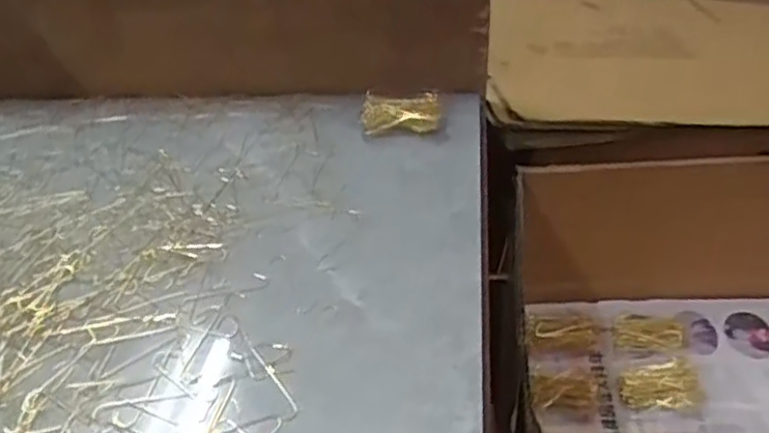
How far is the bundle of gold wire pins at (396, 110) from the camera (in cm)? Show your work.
Edges: (361, 112), (441, 113)
Actual size ≈ 7.1 cm
Apparent size = √((441 − 361)² + (113 − 112)²) = 80 px
Focal length ≈ 700 px
Distance from the camera = focal length × actual size / apparent size = 700 × 7.1 / 80 = 62.1 cm
